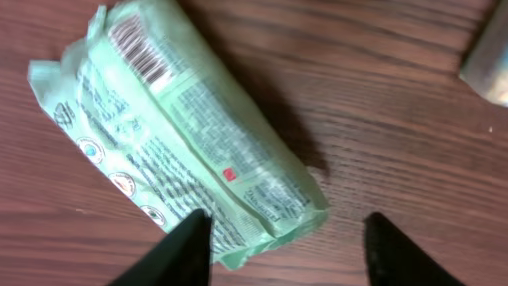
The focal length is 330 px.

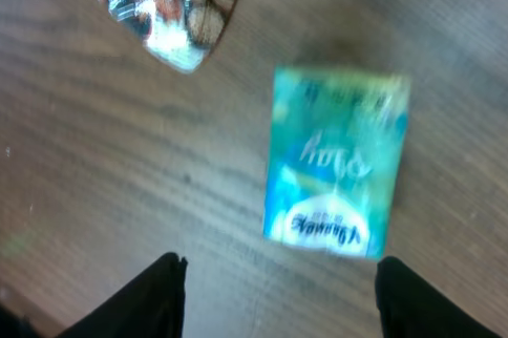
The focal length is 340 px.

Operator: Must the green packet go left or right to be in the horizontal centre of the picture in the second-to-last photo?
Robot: right
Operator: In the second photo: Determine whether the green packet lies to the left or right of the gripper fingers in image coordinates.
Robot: right
